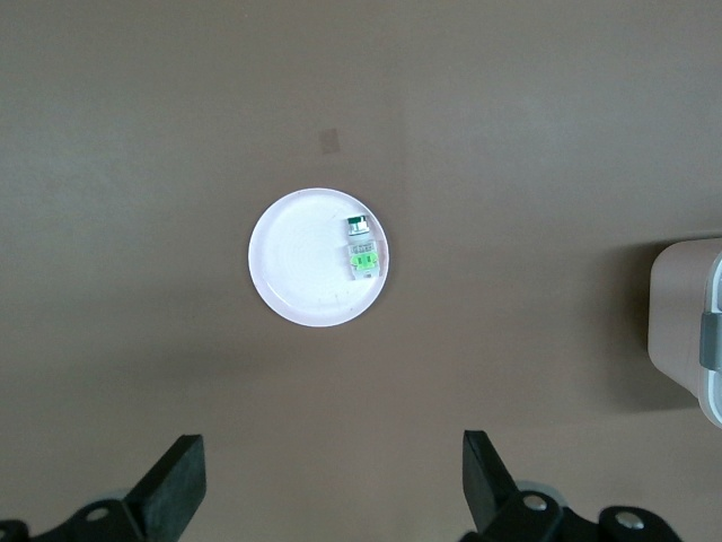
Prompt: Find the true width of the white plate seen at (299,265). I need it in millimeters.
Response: Maybe 186 mm.

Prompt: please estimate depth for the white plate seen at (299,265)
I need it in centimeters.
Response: Roughly 59.4 cm.

